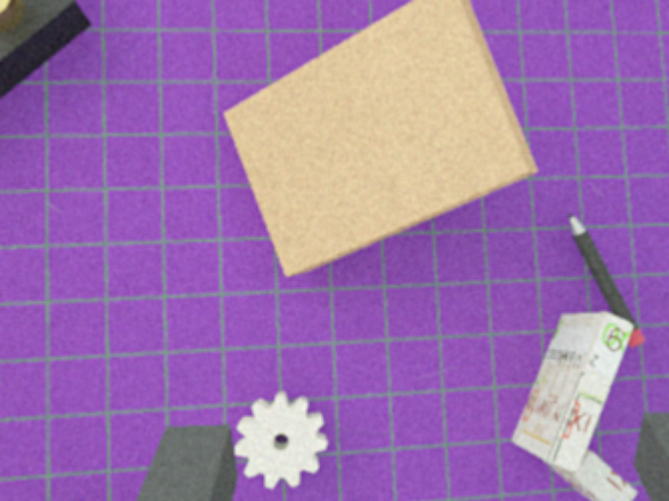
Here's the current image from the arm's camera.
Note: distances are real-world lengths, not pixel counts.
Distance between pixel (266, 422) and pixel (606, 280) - 22.3 centimetres
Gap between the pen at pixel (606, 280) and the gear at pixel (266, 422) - 19.0 centimetres
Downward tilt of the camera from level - 83 degrees
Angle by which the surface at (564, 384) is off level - 90 degrees
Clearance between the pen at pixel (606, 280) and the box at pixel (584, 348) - 1.8 centimetres
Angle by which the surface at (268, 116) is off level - 34 degrees
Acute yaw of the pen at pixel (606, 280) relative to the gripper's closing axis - 64 degrees
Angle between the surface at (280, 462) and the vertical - 89 degrees
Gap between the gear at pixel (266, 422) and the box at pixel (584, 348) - 11.4 centimetres
